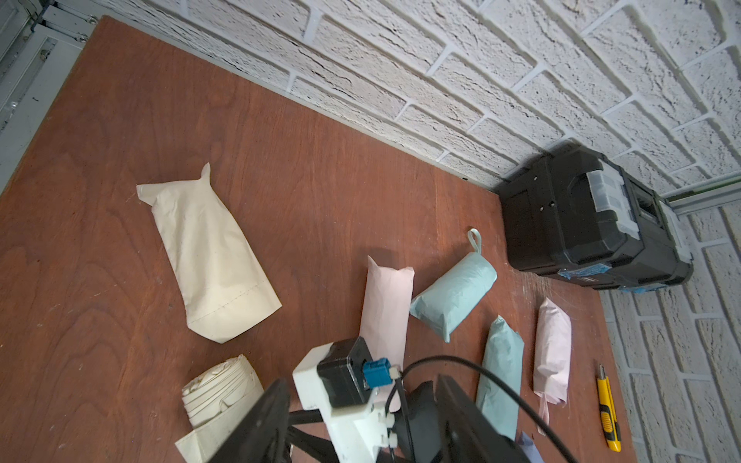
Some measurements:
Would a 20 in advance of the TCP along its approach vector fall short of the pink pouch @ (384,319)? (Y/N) N
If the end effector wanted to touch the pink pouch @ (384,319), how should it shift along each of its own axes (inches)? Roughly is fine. right by 1 / down by 6 / forward by 7
